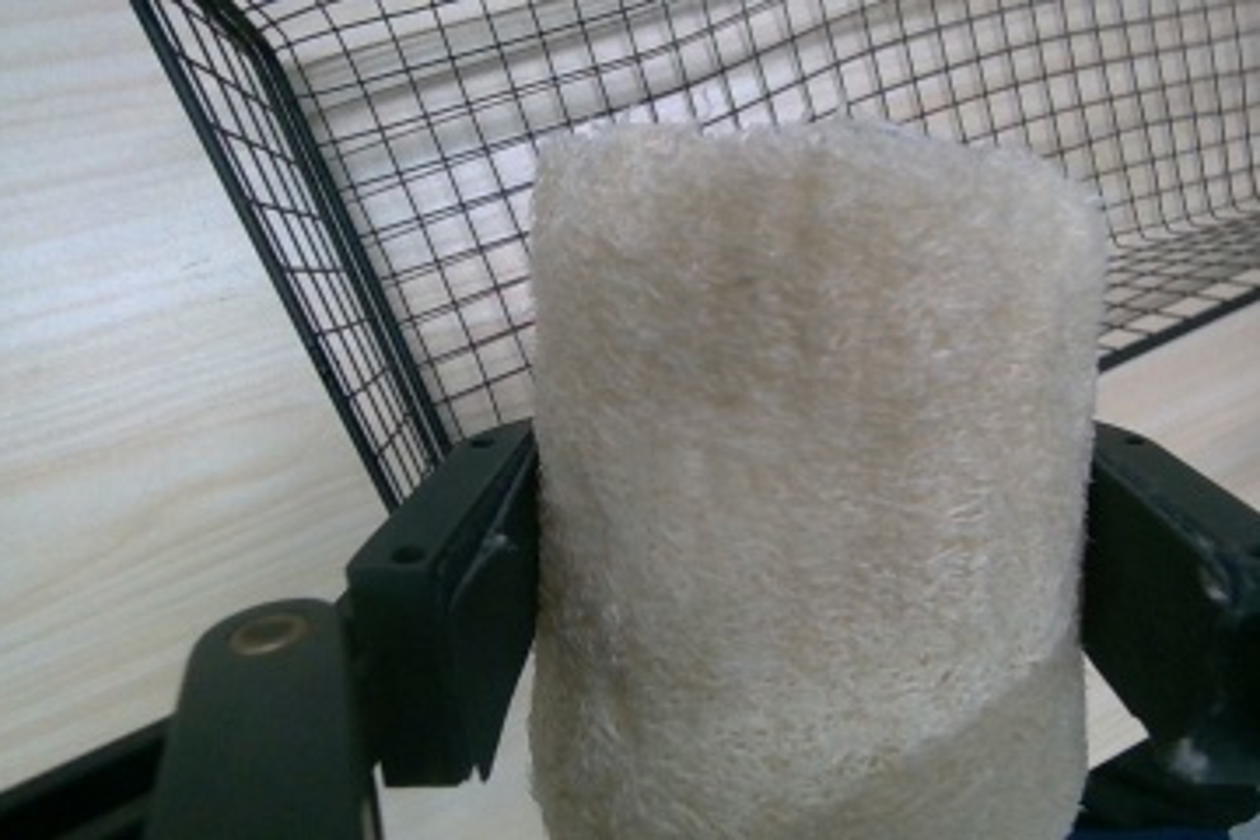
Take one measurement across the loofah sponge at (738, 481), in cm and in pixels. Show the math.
Physical size: about 5.7 cm
Edges: (542, 480), (1081, 483)
Size in pixels = sqrt((1081 - 542)^2 + (483 - 480)^2) = 539 px
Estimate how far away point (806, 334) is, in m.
0.070
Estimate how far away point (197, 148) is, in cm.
19.8
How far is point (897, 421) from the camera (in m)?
0.071
